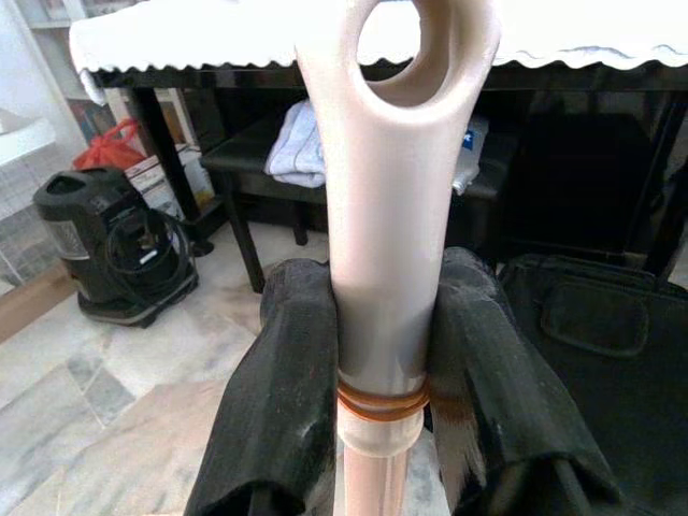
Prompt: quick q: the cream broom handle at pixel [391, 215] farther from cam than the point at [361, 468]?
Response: No

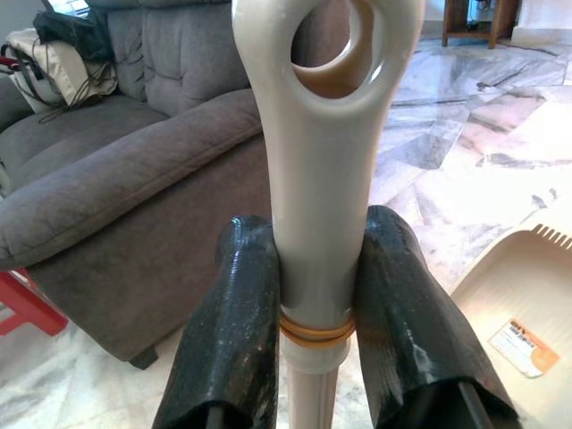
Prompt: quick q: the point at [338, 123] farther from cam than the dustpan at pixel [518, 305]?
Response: No

